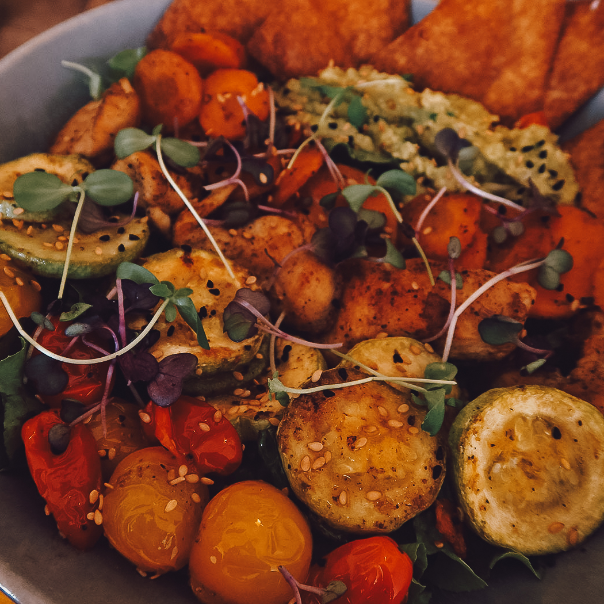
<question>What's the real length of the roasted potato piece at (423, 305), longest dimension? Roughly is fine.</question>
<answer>5 cm.</answer>
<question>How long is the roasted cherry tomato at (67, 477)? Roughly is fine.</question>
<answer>3 cm.</answer>
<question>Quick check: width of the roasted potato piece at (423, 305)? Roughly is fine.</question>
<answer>2 cm.</answer>
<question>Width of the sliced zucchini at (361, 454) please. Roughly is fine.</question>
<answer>4 cm.</answer>
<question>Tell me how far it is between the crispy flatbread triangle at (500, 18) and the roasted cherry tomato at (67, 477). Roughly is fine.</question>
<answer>20 cm.</answer>
